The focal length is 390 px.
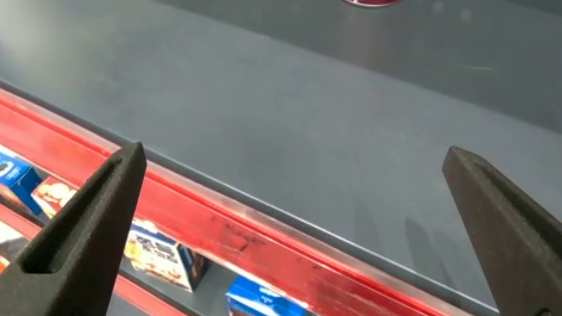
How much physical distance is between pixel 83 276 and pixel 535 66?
1.277 ft

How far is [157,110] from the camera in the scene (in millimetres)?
287

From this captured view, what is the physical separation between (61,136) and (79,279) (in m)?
0.250

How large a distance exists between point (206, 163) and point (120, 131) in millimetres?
69

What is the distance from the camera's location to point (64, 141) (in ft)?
0.941

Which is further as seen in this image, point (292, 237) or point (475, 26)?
point (475, 26)

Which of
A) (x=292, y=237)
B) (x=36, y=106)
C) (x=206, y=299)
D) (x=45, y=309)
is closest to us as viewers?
(x=45, y=309)

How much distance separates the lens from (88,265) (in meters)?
0.080

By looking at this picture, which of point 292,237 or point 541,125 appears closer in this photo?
point 292,237

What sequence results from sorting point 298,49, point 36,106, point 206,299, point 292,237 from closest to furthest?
1. point 292,237
2. point 36,106
3. point 298,49
4. point 206,299

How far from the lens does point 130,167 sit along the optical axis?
0.352 ft

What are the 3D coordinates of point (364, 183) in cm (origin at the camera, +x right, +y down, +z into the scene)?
(5.5, 1.7, 25.9)

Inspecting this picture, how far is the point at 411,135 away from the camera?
0.287 m

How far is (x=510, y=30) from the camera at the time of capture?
37.6cm

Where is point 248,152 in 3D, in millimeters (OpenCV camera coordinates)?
(-23, -4, 268)

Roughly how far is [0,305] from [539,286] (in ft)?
0.339

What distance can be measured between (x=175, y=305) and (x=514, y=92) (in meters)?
0.496

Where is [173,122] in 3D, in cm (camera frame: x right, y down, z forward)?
(-7.9, -2.6, 28.1)

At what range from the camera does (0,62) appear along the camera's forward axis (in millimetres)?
309

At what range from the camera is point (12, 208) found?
0.669m

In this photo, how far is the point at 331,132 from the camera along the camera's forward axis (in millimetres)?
283

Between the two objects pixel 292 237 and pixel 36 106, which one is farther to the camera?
pixel 36 106

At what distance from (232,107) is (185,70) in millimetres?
57
